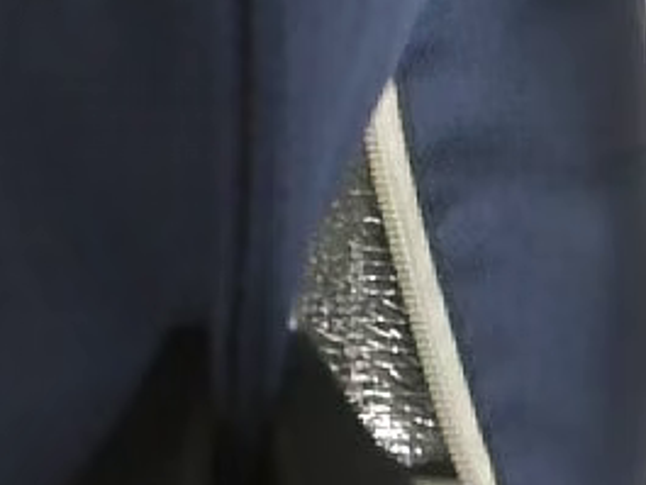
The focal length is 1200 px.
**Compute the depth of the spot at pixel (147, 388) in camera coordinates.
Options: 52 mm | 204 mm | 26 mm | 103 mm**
103 mm

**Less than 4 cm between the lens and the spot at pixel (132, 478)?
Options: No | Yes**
No

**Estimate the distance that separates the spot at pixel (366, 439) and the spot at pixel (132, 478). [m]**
0.020 m

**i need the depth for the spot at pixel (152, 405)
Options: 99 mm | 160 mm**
99 mm

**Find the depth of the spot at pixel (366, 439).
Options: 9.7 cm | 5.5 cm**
9.7 cm

